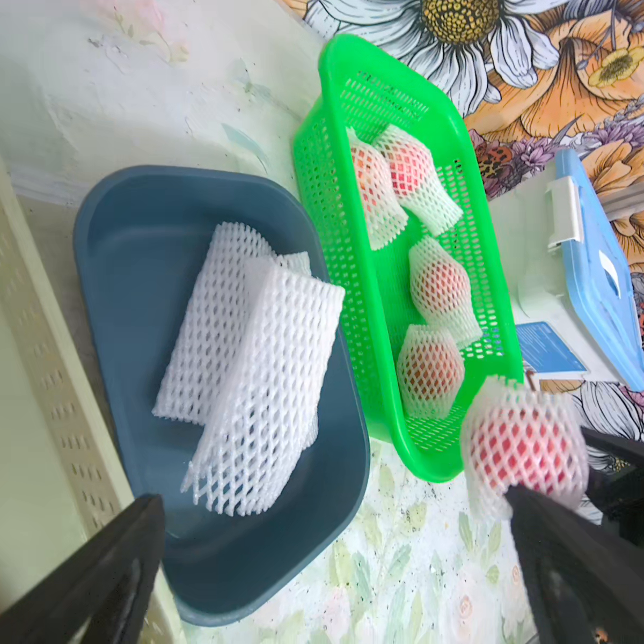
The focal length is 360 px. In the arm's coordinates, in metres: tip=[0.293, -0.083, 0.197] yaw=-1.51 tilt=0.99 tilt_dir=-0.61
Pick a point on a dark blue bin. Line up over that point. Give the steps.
Dark blue bin: pixel (152, 213)
Going straight down, the gripper lands at: (138, 452)
Error right in the picture ≈ -0.013 m, after correcting for the viewing angle (in raw pixels, the point is right of the landing spot)
Error up in the picture ≈ 0.147 m
Picture right, in the arm's axes = (cos(yaw), sin(yaw)) = (cos(-1.51), sin(-1.51)) = (0.061, -0.998)
Picture up, in the arm's axes = (-sin(yaw), cos(yaw)) = (0.998, 0.061)
Move = error right × picture right + error up × picture up = -0.013 × (0.061, -0.998) + 0.147 × (0.998, 0.061) = (0.146, 0.022) m
Target = tip + move = (0.293, -0.083) + (0.146, 0.022) = (0.439, -0.061) m
Distance to move = √(0.146² + 0.022²) = 0.148 m
Lined up to begin with (within 0.02 m)? 0.148 ≥ 0.02, so no
